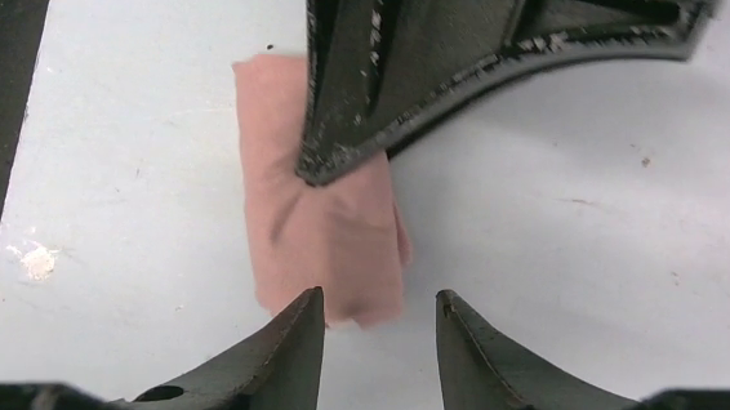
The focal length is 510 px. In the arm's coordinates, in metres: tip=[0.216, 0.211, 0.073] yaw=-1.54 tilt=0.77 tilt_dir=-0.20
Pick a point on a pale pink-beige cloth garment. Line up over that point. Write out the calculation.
Pale pink-beige cloth garment: pixel (334, 236)
Spot straight below the gripper: (363, 281)
Error right in the picture ≈ -0.010 m
Error up in the picture ≈ 0.015 m
Picture right, in the arm's axes = (cos(yaw), sin(yaw)) = (cos(-1.54), sin(-1.54)) = (0.031, -1.000)
Picture up, in the arm's axes = (-sin(yaw), cos(yaw)) = (1.000, 0.031)
Move = error right × picture right + error up × picture up = -0.010 × (0.031, -1.000) + 0.015 × (1.000, 0.031) = (0.015, 0.010) m
Goal = tip + move = (0.216, 0.211) + (0.015, 0.010) = (0.231, 0.221) m
Distance to move = √(0.015² + 0.010²) = 0.018 m
Lined up before moving (within 0.02 m)? 0.018 < 0.02, so yes
